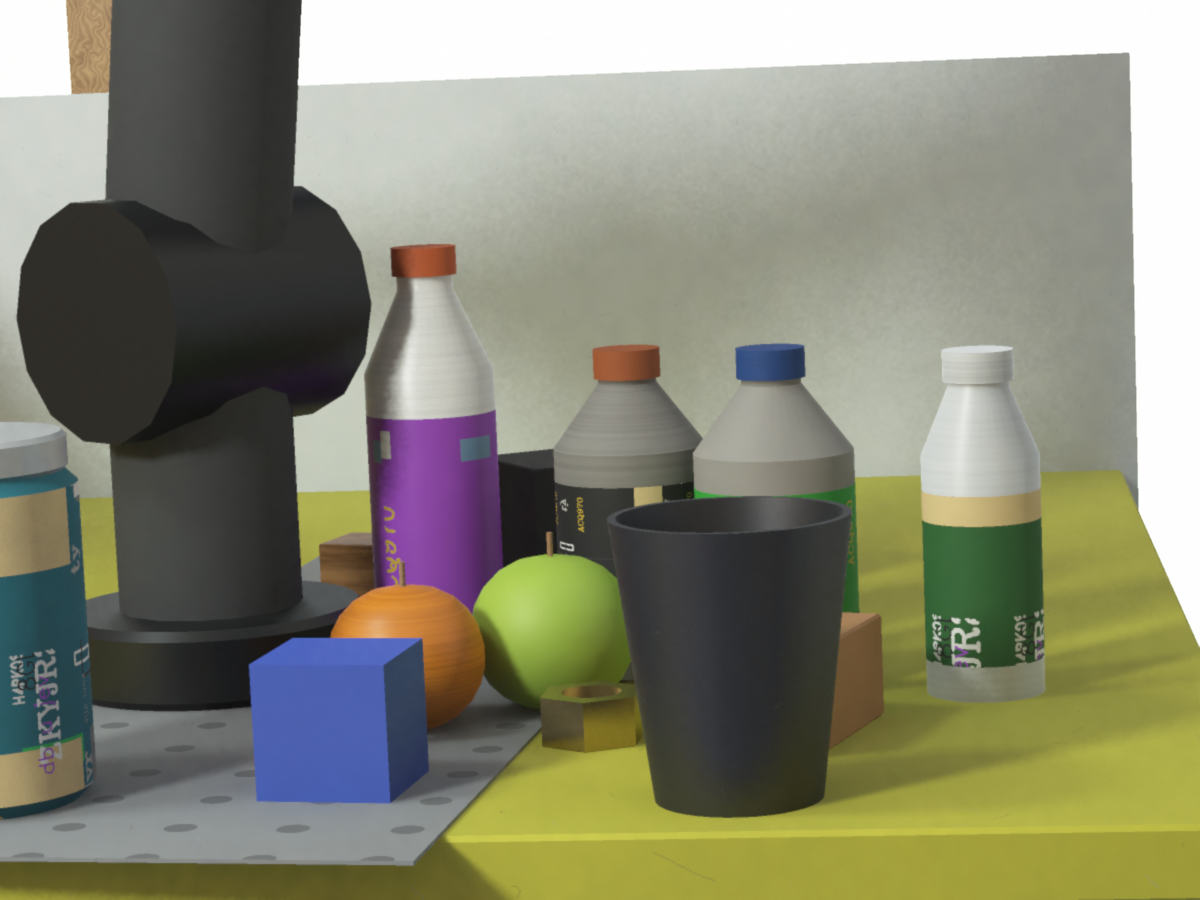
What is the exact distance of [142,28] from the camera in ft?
4.553

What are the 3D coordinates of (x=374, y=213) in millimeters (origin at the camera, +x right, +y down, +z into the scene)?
(-143, -149, 2051)

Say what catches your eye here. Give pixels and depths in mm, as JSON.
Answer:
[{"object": "block", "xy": [339, 720], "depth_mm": 1222}]

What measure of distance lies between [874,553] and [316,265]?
440 millimetres

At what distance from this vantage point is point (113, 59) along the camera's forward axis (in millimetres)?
1412

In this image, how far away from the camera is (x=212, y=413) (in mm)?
1416

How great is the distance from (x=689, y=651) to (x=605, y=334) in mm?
887

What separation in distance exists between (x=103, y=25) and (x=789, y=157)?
1.448m

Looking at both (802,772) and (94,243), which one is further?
(94,243)

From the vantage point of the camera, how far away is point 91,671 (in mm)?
1419

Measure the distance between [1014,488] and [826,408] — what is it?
68.7 centimetres

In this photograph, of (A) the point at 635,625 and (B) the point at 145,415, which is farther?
(B) the point at 145,415

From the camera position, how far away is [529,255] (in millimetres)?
2045

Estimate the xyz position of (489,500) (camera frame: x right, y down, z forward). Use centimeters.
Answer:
(-5.1, 2.3, 149.3)

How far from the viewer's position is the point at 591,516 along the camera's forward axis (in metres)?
1.429

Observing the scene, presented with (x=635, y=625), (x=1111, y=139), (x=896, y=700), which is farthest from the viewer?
(x=1111, y=139)

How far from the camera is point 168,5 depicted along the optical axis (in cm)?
138.1

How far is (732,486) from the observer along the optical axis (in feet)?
4.523
